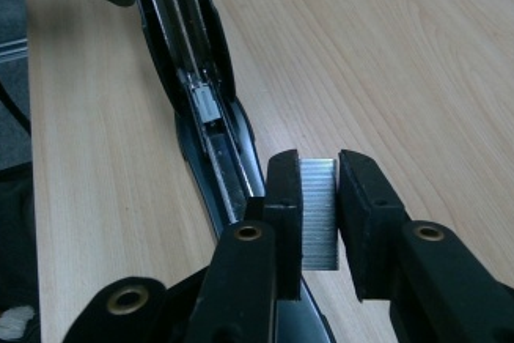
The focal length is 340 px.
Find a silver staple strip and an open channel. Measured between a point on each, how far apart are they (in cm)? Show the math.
Silver staple strip: at (321, 213), depth ≈ 9.7 cm
Open channel: at (205, 118), depth ≈ 21.8 cm
Offset in the image plane ≈ 7.5 cm
Depth offset = 21.8 - 9.7 = 12.1 cm
Total distance = sqrt(offset in the image plane^2 + depth offset^2) = sqrt(7.5^2 + 12.1^2) = 14.2 cm
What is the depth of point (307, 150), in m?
0.258
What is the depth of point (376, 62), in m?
0.304
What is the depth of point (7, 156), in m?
0.933
